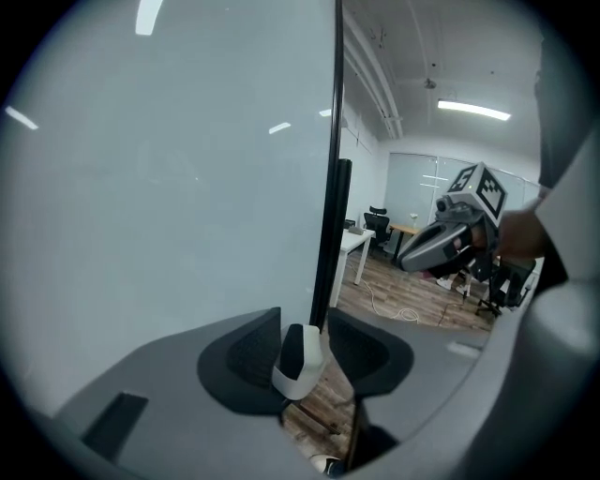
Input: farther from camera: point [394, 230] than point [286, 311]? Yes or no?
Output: yes
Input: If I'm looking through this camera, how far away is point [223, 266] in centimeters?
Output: 8.9 centimeters
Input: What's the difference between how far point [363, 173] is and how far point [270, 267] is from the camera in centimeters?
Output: 226.8 centimeters
